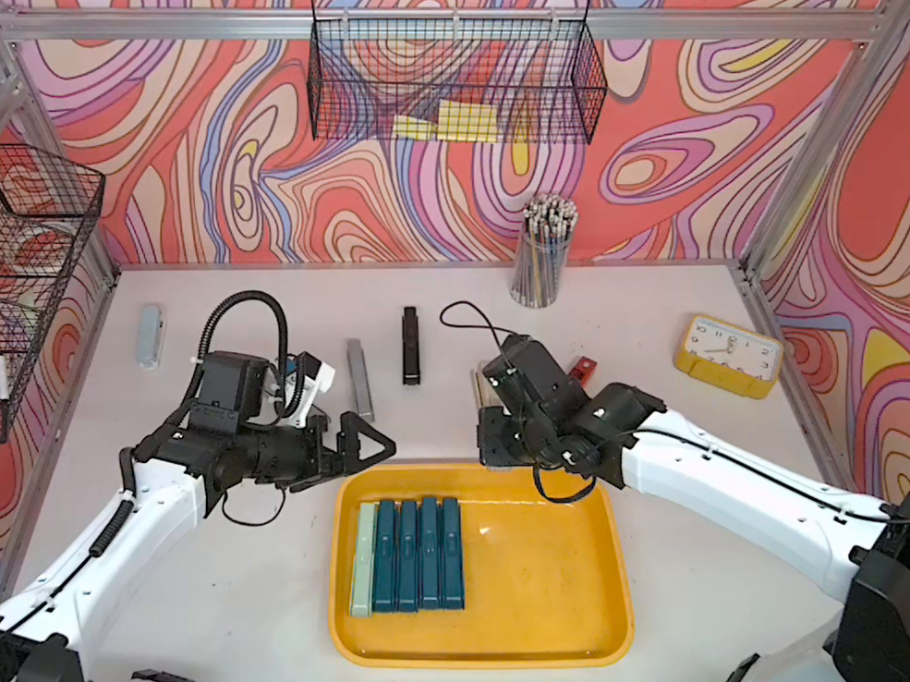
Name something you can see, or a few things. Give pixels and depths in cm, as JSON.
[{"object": "pale green pruning pliers", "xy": [365, 517], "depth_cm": 89.2}, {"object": "dark teal pruning pliers", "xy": [384, 510], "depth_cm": 91.0}, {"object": "teal pruning pliers upright", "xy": [451, 533], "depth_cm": 86.9}, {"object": "pencil holder cup with pencils", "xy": [550, 221], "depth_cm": 103.8}]
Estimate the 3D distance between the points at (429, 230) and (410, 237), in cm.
3.7
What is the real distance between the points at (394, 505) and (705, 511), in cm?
46.6
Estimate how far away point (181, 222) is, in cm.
119.5
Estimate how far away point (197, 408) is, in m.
0.655
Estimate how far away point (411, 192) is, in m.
1.160
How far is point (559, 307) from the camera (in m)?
1.175
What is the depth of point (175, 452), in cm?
59.2
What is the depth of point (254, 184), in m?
1.143
